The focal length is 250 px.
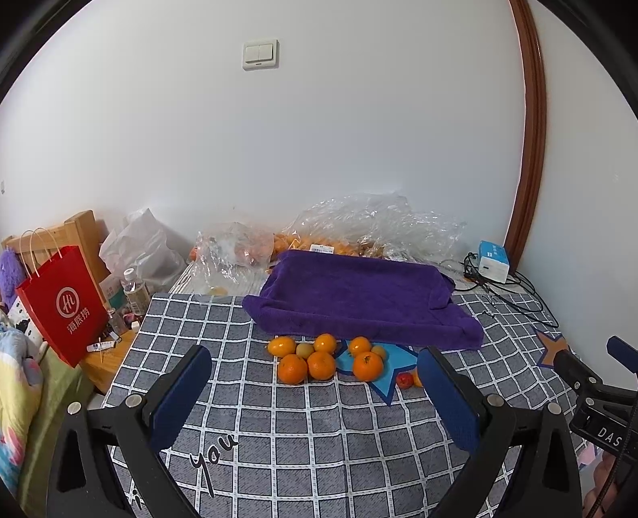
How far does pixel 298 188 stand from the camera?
61.9 cm

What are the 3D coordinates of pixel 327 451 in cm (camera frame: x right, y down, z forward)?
(1.0, 20.9, 21.0)

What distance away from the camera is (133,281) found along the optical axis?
458 mm

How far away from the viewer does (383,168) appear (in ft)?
1.950

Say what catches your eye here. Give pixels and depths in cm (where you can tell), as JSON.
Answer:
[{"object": "small red fruit", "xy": [404, 380], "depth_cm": 29.2}, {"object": "purple towel", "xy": [359, 295], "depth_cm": 47.1}, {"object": "blue-white box", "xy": [494, 261], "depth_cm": 53.0}, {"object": "red paper bag", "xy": [63, 307]}]

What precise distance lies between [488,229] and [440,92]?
1.451 feet

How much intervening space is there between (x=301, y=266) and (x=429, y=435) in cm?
39.9

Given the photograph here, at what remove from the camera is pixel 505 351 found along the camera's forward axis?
0.325 meters

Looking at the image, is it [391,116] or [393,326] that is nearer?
[393,326]

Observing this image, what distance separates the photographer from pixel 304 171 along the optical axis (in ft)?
1.970

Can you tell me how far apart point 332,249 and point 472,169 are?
476 millimetres

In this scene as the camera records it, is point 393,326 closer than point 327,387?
No

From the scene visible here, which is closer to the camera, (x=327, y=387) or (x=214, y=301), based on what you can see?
(x=327, y=387)

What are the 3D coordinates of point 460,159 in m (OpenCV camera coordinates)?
(0.393, -0.285, 0.569)

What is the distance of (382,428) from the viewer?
0.780 ft

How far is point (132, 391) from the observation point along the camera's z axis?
0.235 metres

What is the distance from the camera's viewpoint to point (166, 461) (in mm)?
168

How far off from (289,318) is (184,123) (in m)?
0.579
